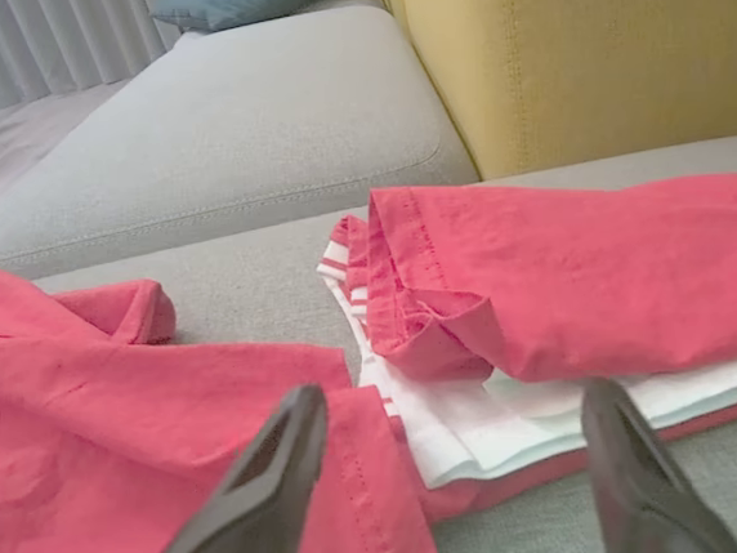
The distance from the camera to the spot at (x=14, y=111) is 3.657 metres.
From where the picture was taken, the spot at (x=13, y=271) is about 0.658 metres away.
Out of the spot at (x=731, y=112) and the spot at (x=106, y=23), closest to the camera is the spot at (x=731, y=112).
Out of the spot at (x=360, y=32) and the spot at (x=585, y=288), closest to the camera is the spot at (x=585, y=288).
